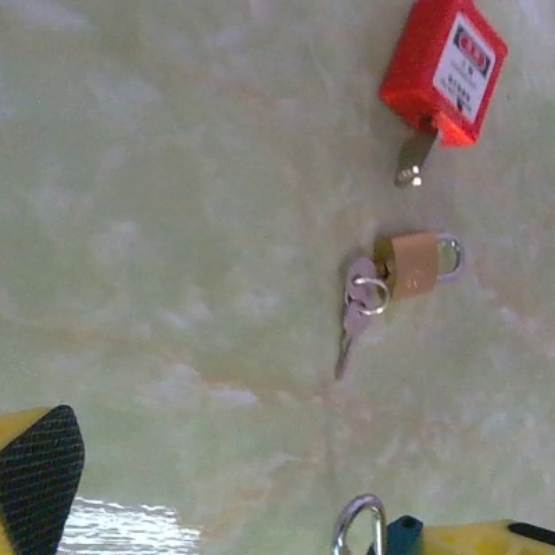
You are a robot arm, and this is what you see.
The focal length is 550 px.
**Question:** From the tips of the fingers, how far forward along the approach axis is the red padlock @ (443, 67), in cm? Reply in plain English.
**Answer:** In the pointing direction, the distance still to close between the jaws and the red padlock @ (443, 67) is 12.9 centimeters.

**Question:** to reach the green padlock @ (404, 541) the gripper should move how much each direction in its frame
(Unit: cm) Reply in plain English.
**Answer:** The hand-frame displacement from the fingertips to the green padlock @ (404, 541) is 2.5 centimeters to the right, 10.0 centimeters down and 3.6 centimeters forward.

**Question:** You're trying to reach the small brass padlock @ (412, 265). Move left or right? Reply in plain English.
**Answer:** In the photo, the small brass padlock @ (412, 265) is found to the right of the gripper.

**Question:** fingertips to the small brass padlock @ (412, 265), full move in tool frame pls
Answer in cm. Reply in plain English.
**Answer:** Using the gripper's own axes, the move from the fingertips to the small brass padlock @ (412, 265) is 3.2 centimeters to the right, 4.0 centimeters down and 10.7 centimeters forward.

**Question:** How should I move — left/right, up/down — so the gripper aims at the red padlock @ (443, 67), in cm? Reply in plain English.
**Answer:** You point straight at the red padlock @ (443, 67) after moving 4.0 centimeters to the right and 3.0 centimeters up.

